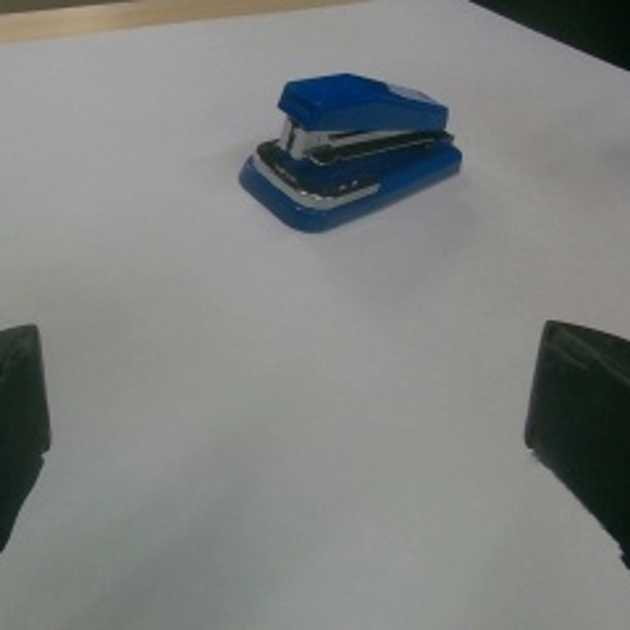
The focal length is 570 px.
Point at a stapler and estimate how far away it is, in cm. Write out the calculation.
Position in the image: (363, 148)
Edge pixels: (318, 79), (370, 211)
Apparent size = sqrt((370 - 318)^2 + (211 - 79)^2) = 142 px
Physical size: about 6.7 cm
Depth = focal length * physical size / apparent size = 570 * 6.7 / 142 = 26.9 cm
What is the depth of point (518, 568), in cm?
17.1
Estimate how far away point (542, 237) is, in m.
0.30
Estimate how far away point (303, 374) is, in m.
0.21
